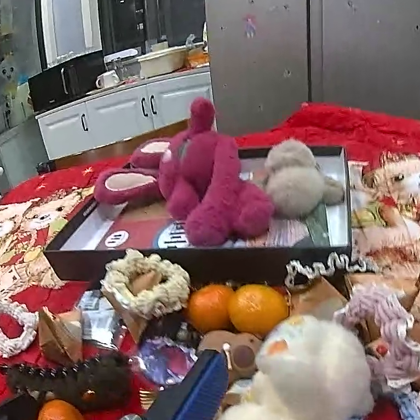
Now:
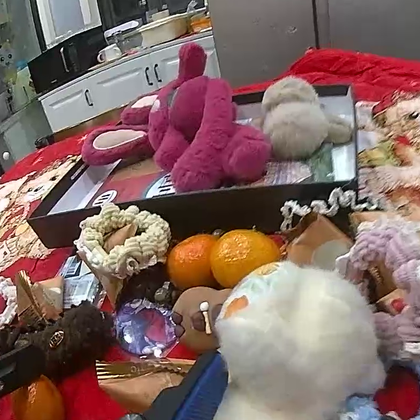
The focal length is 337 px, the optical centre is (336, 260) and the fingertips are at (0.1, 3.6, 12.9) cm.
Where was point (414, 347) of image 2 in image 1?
[395, 383]
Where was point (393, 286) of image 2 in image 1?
[377, 335]
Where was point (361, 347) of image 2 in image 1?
[362, 380]
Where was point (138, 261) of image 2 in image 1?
[166, 306]
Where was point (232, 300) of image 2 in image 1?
[272, 343]
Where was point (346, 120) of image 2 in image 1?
[339, 182]
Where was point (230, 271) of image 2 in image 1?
[248, 319]
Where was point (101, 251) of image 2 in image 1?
[128, 293]
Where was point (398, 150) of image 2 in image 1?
[384, 212]
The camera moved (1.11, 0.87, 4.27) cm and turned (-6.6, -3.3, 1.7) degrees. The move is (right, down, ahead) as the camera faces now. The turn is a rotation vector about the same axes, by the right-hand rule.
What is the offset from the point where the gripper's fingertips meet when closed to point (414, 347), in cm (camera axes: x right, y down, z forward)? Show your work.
Match in image 1: (395, 383)
Lens distortion: small
With the camera's turn undone = (395, 383) rotated by (6.6, 3.3, -1.7) degrees = (416, 340)
Disparity in y = 340 - 347 = -7 px, too small to triangulate
Depth by eye ~ 12.0 cm
Right of the camera ~ 2.9 cm
Down from the camera ~ 3.2 cm
From the fingertips = (right, down, depth) - fingertips = (2.9, 3.2, 12.0) - (0.1, 3.6, 12.9) = (2.8, -0.4, -0.9) cm
Would closing now pinch that exact spot? maybe
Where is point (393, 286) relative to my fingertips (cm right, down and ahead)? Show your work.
Match in image 1: (377, 335)
Lens distortion: small
With the camera's turn undone = (377, 335) rotated by (6.6, 3.3, -1.7) degrees = (398, 294)
Disparity in y = 294 - 286 = 8 px, too small to triangulate
Depth by eye ~ 16.4 cm
Right of the camera = (x - centre x) * depth / focal length = (393 - 336) * 16.4 / 337 = 2.8 cm
Down from the camera = (y - centre y) * depth / focal length = (286 - 260) * 16.4 / 337 = 1.3 cm
From the fingertips = (right, down, depth) - fingertips = (2.8, 1.3, 16.4) - (0.1, 3.6, 12.9) = (2.7, -2.3, 3.5) cm
Would closing now pinch that exact spot? no
